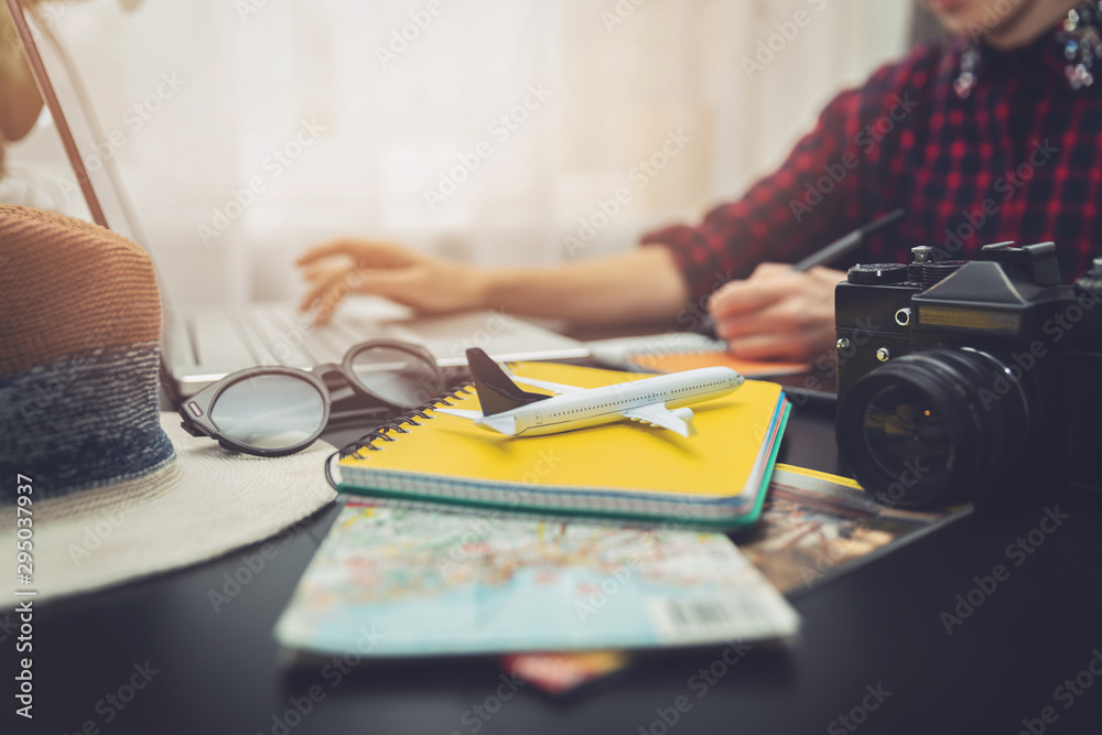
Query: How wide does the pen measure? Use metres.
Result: 0.010
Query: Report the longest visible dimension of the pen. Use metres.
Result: 0.164
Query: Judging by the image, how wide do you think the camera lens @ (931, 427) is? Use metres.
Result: 0.068
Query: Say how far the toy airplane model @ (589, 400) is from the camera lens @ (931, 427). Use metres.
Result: 0.128
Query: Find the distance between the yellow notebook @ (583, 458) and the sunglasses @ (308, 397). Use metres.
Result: 0.145
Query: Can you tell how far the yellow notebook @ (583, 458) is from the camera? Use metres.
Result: 0.326
